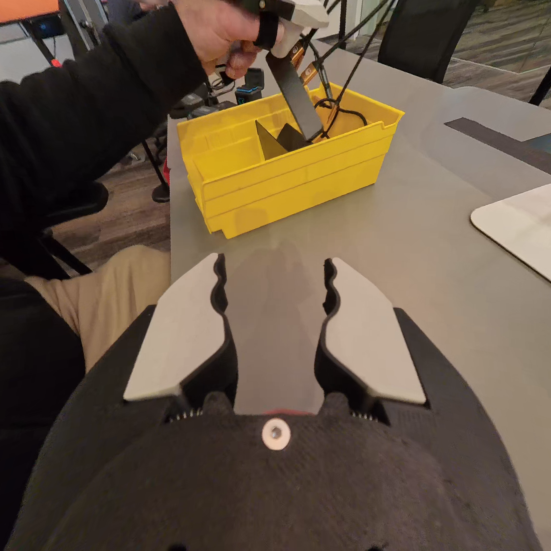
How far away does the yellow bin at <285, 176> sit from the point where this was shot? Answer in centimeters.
about 30.2 cm
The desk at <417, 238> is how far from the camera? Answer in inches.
about 12.0 in
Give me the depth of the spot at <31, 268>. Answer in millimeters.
about 390 mm
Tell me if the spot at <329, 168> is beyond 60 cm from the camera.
no
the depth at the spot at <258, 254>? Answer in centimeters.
about 32.7 cm
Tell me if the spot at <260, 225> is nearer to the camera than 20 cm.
no
